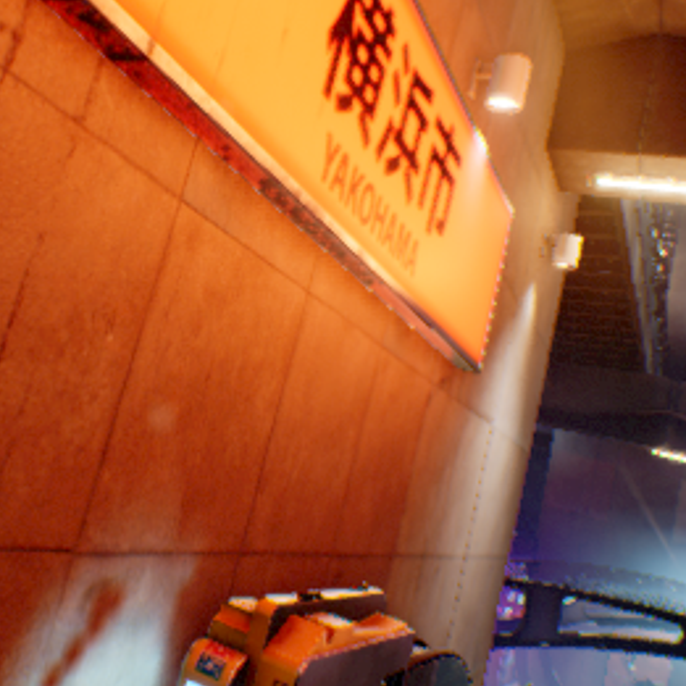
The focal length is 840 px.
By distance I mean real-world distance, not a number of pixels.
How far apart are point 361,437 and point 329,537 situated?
2.38 feet

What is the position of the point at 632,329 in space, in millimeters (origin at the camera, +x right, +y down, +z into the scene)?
(9928, -717, 32316)

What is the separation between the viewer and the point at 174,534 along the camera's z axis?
4.01 m

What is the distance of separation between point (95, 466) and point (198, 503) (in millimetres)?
939

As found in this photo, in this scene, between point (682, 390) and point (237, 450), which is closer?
point (237, 450)

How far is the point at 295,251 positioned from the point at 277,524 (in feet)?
5.37

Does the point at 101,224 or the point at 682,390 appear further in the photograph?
the point at 682,390

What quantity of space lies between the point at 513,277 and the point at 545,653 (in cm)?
4052

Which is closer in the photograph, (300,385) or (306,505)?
(300,385)

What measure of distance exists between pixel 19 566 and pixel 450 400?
587 cm

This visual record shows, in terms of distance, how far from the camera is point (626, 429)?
40.5 metres

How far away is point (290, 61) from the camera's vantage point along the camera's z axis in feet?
12.3

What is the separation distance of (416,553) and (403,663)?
2663 millimetres

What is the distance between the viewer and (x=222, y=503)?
440 centimetres

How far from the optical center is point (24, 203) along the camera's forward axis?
2634 mm

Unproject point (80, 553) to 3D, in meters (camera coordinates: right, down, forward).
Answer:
(-1.06, 0.82, 3.33)

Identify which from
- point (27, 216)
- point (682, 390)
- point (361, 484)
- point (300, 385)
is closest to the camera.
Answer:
point (27, 216)

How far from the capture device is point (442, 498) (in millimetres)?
8831

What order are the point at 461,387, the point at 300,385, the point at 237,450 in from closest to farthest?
1. the point at 237,450
2. the point at 300,385
3. the point at 461,387

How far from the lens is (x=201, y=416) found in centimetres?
402

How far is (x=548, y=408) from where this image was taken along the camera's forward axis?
41.6m

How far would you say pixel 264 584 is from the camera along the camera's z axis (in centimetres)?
510

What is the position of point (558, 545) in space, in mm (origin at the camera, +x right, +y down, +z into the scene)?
(10846, 10322, 48932)
